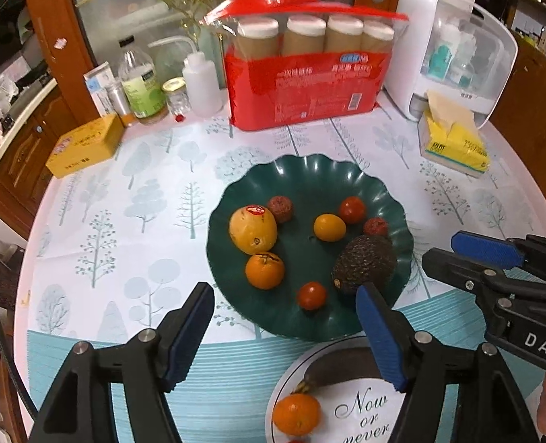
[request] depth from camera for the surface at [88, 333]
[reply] 9.3in
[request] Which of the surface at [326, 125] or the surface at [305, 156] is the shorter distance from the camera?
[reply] the surface at [305, 156]
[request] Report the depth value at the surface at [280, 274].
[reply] 9.8in
